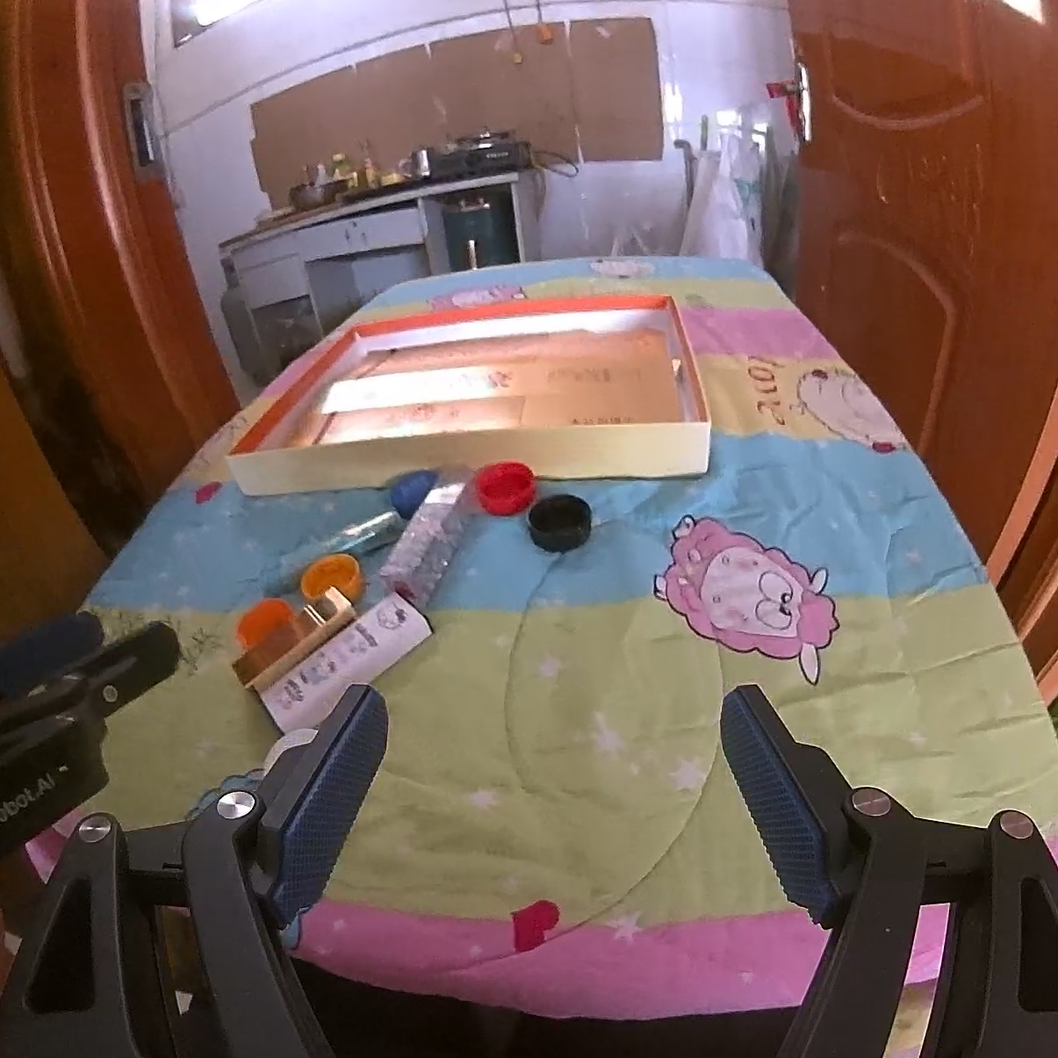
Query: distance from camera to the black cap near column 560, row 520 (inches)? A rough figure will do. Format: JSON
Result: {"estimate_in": 10}
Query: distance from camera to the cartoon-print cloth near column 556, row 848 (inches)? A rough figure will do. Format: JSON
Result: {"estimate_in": 6}
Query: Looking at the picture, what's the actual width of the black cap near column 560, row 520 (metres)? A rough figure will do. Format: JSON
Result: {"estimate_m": 0.03}
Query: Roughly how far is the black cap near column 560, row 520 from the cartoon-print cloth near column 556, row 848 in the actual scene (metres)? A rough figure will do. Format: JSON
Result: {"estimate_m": 0.15}
